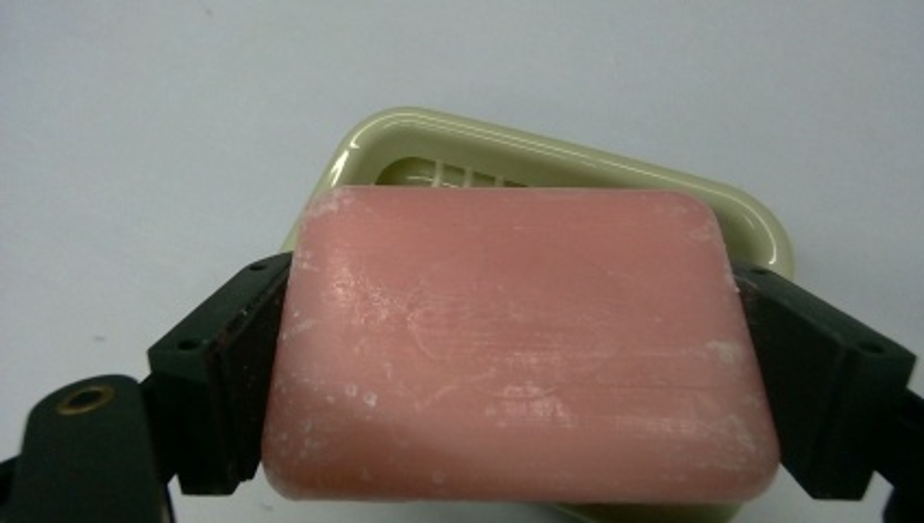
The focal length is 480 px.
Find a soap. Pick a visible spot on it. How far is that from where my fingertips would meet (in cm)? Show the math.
Where the fingertips would meet: at (498, 288), depth ≈ 11.2 cm
Soap: at (517, 362), depth ≈ 6.7 cm
Forward = object depth − fingertip depth = 6.7 − 11.2 = -4.5 cm
Right of the fingertips ≈ -0.1 cm
Down from the fingertips ≈ 0.8 cm
Total distance = √(forward² + right² + down²) = √((-4.5)² + (-0.1)² + 0.8²) = 4.6 cm
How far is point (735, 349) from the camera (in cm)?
6.9
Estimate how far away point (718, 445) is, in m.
0.063
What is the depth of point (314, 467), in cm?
6.3
